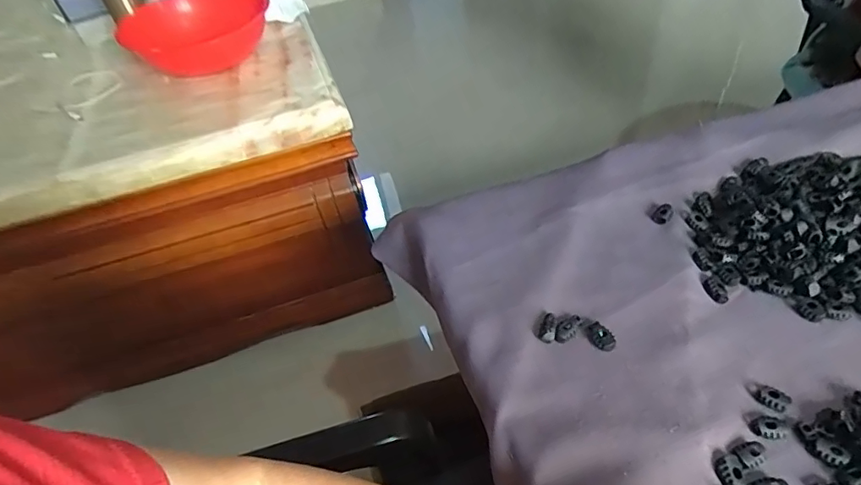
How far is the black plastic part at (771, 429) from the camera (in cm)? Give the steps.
Endpoints: (747, 425), (788, 431)
Actual size ≈ 3.0 cm
Size in pixels = √((788 - 747)² + (431 - 425)²) = 41 px
Focal length ≈ 520 px
Depth = focal length × actual size / size in pixels = 520 × 3.0 / 41 = 38.0 cm
